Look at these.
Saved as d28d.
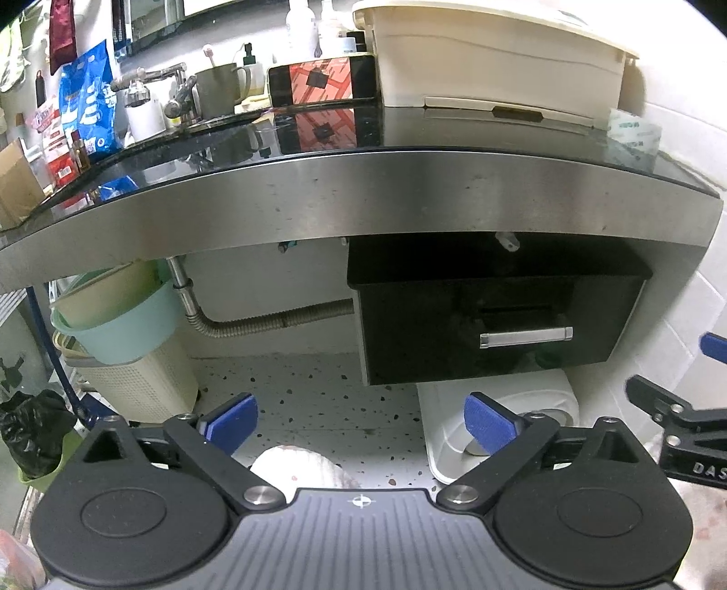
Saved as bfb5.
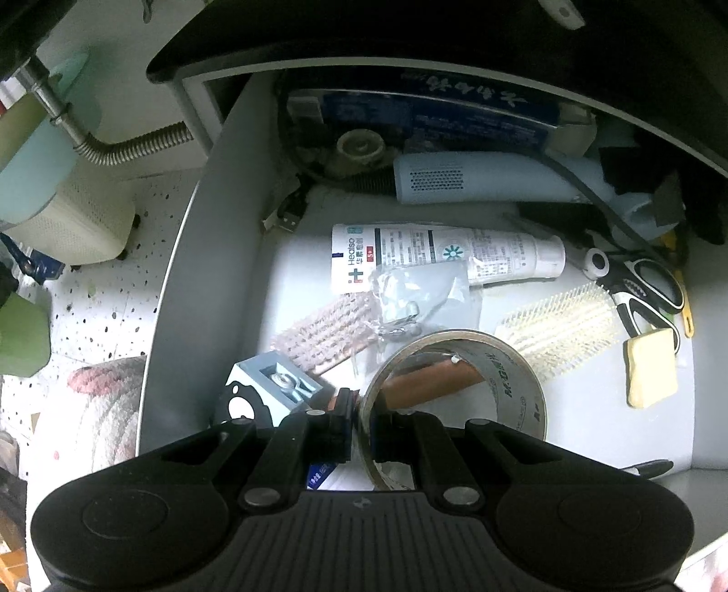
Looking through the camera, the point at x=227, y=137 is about 163 millimetres away.
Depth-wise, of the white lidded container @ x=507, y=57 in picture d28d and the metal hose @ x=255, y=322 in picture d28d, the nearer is the white lidded container.
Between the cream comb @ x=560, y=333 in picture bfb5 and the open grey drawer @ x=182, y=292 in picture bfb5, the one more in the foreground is the open grey drawer.
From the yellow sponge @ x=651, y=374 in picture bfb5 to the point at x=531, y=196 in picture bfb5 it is 166 millimetres.
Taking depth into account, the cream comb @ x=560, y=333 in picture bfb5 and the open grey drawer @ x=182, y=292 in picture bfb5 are 239 millimetres apart.
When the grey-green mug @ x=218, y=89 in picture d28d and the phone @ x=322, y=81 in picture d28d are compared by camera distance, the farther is the grey-green mug.
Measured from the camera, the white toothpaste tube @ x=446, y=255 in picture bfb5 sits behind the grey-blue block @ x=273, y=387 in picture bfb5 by 49 millimetres.
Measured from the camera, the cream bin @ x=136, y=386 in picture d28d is 731 millimetres away.
